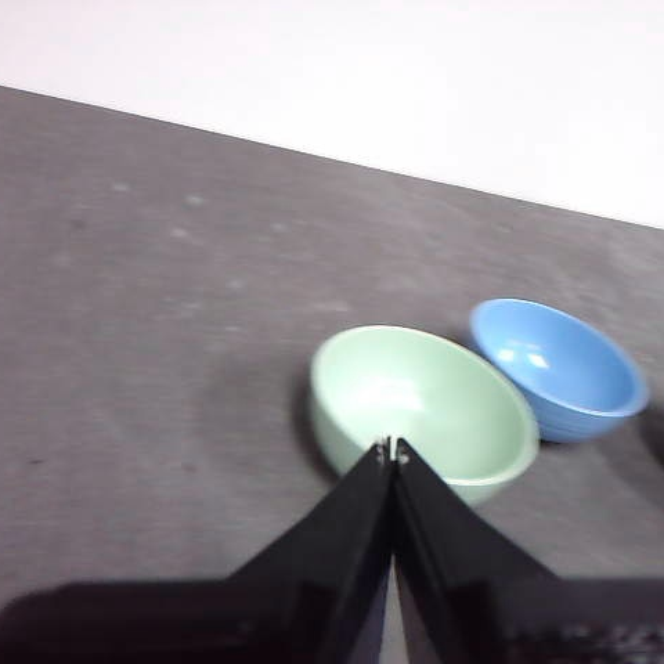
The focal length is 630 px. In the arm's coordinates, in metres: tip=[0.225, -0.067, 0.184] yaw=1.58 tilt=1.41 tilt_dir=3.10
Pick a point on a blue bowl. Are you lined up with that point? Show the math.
Blue bowl: at (560, 368)
Going straight down, the gripper lands: below the picture
Error right in the picture ≈ 0.201 m
Error up in the picture ≈ 0.341 m
Picture right, in the arm's axes = (cos(yaw), sin(yaw)) = (cos(1.58), sin(1.58)) = (-0.009, 1.000)
Picture up, in the arm's axes = (-sin(yaw), cos(yaw)) = (-1.000, -0.009)
Move = error right * picture right + error up * picture up = 0.201 * (-0.009, 1.000) + 0.341 * (-1.000, -0.009) = (-0.343, 0.198) m
Goal = tip + move = (0.225, -0.067) + (-0.343, 0.198) = (-0.118, 0.131) m
Distance to move = sqrt((-0.343)^2 + 0.198^2) = 0.396 m
Lined up (within 0.02 m)? 0.396 >= 0.02, so no
